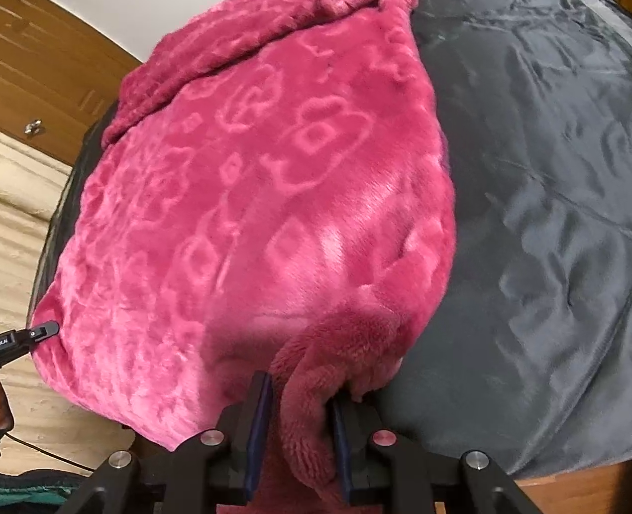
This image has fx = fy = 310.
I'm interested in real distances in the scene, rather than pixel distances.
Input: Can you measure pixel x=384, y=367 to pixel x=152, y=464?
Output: Roughly 8.5cm in a straight line.
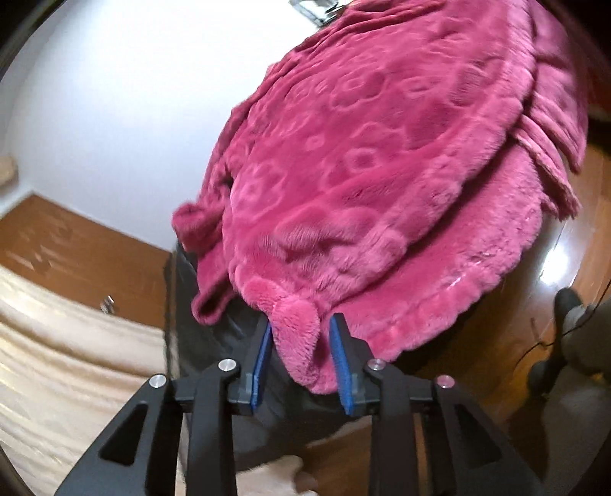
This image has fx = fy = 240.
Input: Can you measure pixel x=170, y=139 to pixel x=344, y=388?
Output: Roughly 183.1cm in a straight line.
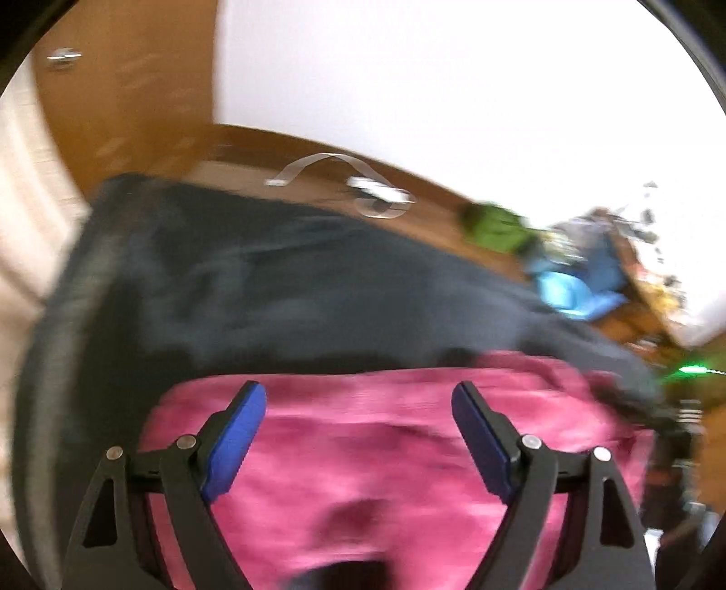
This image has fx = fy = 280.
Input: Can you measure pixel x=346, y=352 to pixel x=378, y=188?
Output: Roughly 138.6cm in a straight line.
